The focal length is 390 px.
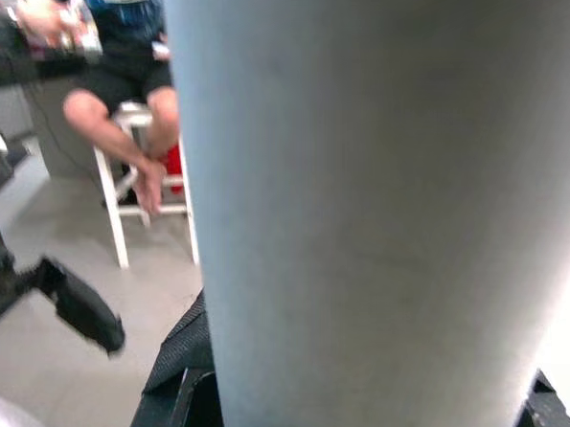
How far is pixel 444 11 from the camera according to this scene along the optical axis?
37 millimetres

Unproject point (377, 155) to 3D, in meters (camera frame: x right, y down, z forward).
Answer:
(0.010, -0.006, 0.042)

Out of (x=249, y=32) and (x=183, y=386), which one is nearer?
(x=249, y=32)

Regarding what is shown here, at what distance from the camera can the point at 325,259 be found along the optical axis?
0.155 feet

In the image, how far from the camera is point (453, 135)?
40 millimetres

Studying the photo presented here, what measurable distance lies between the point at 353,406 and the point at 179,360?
3.1cm

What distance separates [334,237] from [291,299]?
0.035ft

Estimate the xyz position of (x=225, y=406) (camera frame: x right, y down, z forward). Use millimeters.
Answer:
(-9, 31, 62)

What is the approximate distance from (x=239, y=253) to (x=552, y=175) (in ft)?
0.127

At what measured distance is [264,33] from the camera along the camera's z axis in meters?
0.041

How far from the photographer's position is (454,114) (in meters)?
0.040

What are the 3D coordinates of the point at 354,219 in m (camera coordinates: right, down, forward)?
(0.008, 0.001, 0.045)

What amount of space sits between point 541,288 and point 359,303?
24 millimetres

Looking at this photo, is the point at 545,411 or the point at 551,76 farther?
the point at 545,411

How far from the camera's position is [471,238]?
0.146 ft

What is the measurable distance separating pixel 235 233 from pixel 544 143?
38 millimetres

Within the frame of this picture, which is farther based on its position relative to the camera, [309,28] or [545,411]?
[545,411]

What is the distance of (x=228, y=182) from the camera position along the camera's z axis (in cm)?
5.0

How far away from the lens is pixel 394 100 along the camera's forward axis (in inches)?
1.57

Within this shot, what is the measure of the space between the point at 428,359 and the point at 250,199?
0.031 meters

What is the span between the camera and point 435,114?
40mm
